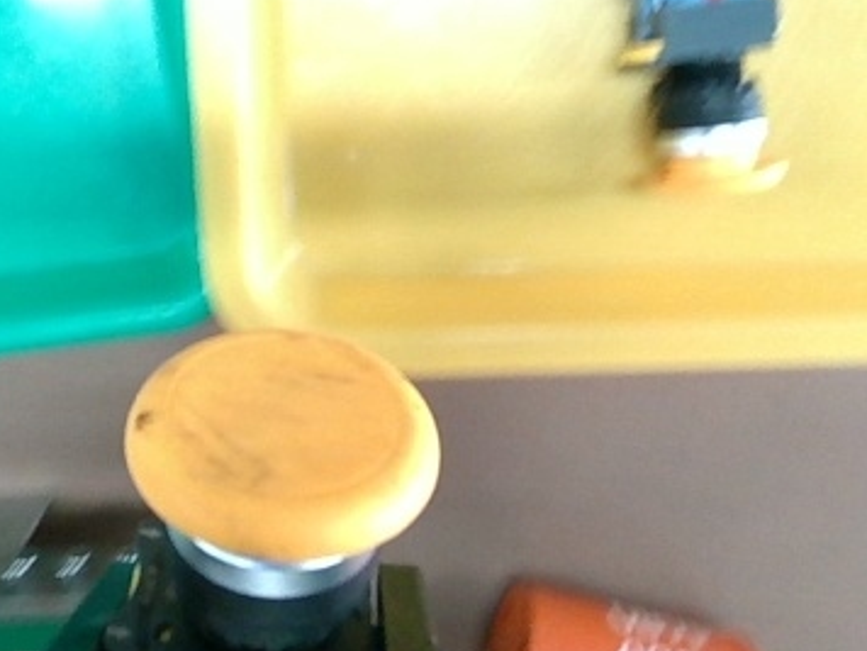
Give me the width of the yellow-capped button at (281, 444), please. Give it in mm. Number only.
40
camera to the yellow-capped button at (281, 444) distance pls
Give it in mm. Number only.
118
